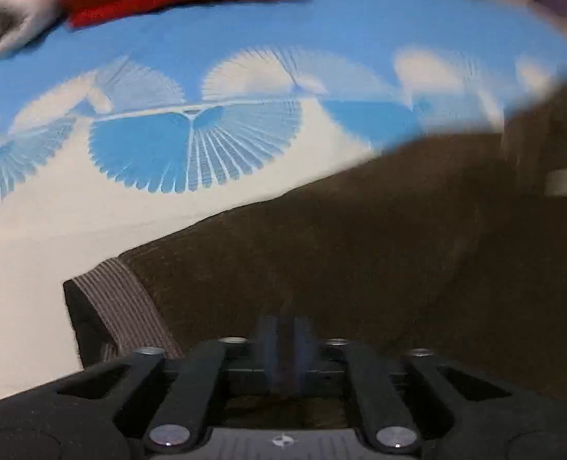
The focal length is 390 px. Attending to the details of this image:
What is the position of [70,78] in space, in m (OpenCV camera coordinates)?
(-0.360, -0.255, 0.545)

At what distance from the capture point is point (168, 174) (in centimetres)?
40.9

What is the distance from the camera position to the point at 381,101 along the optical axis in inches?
20.86

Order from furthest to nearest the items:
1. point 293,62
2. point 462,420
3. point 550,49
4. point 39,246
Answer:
point 550,49 → point 293,62 → point 39,246 → point 462,420

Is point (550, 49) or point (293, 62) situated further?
point (550, 49)

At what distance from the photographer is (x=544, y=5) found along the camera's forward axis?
104.7 centimetres

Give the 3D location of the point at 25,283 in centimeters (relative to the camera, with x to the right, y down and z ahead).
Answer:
(-24.8, 5.1, 31.0)

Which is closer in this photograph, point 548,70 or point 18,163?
point 18,163

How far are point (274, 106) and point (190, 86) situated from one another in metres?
0.133

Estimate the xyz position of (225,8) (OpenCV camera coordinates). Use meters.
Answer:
(-0.130, -0.488, 0.744)

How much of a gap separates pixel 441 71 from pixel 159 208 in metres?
0.546

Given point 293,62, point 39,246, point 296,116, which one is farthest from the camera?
point 293,62

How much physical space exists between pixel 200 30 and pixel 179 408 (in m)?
0.736

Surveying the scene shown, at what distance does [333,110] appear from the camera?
50.3cm

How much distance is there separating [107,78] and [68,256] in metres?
0.347

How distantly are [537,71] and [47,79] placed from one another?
0.993m

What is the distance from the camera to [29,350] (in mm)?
270

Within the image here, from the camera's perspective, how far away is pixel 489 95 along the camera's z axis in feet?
1.909

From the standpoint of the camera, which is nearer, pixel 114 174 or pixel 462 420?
pixel 462 420

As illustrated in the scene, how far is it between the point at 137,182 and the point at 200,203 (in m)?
0.081

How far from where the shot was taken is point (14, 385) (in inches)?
9.74

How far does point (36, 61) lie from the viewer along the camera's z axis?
0.597m

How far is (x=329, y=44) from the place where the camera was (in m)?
0.641
